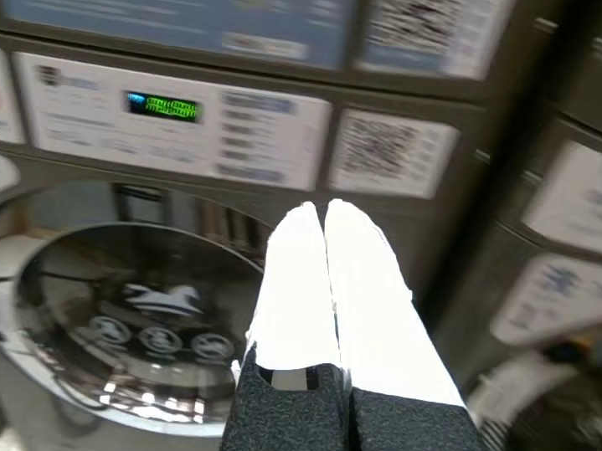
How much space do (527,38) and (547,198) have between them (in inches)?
6.24

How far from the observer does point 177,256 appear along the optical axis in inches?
25.88

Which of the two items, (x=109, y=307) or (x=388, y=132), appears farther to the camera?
(x=109, y=307)

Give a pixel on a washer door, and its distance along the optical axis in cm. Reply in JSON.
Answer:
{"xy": [133, 316], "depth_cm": 73.8}

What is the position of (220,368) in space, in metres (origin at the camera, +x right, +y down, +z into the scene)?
(-0.123, 0.214, 0.803)

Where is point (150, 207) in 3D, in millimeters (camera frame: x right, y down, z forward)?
(-169, -21, 596)

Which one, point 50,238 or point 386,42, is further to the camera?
point 50,238

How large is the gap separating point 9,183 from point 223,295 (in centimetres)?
28.4

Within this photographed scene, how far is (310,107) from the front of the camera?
1.620ft

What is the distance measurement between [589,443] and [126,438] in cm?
75.2

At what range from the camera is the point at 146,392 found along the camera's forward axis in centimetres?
84.2

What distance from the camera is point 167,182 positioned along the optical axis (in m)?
0.559

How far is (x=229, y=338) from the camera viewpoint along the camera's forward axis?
0.759m

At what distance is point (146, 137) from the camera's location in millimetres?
521

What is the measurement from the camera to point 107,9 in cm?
43.8

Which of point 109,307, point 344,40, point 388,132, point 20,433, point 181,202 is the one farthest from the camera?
point 20,433

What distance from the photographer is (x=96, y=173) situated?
21.99 inches

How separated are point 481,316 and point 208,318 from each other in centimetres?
35.2
